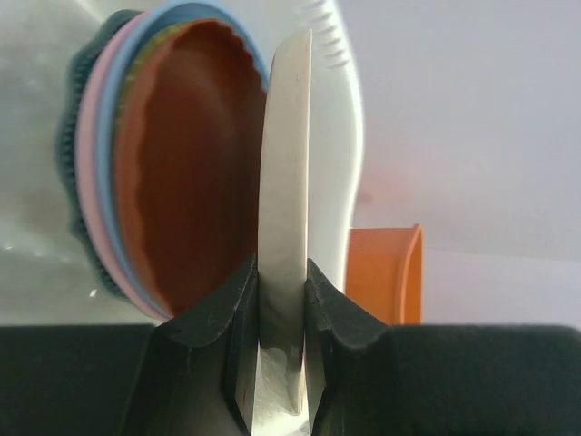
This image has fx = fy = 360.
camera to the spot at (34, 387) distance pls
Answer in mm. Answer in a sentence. The camera is separated from the spot at (34, 387) by 30 millimetres.
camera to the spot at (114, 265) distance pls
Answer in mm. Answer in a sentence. The camera is separated from the spot at (114, 265) by 159 millimetres.
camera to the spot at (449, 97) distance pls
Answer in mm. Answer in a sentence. The camera is separated from the spot at (449, 97) by 409 millimetres.
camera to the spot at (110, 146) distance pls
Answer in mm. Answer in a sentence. The camera is separated from the spot at (110, 146) by 142 millimetres.
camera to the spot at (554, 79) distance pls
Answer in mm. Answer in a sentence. The camera is separated from the spot at (554, 79) by 352 millimetres.
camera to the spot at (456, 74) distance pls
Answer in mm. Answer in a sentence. The camera is separated from the spot at (456, 74) by 375 millimetres.
